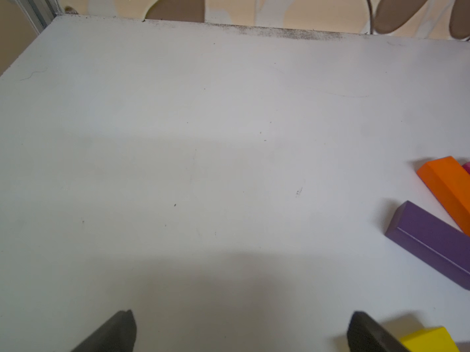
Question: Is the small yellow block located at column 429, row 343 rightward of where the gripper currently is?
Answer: yep

